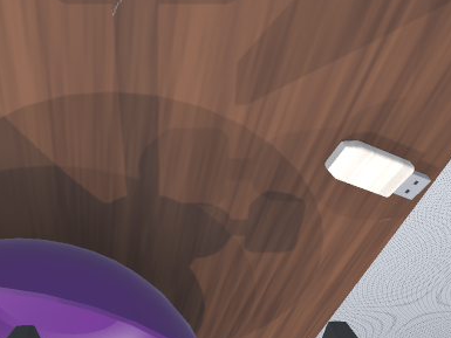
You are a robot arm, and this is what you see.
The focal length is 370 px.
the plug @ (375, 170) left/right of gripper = right
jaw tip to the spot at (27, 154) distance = 106 millimetres
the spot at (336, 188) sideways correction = right 72 millimetres
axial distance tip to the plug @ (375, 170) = 69 millimetres
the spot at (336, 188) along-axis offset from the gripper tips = 77 millimetres
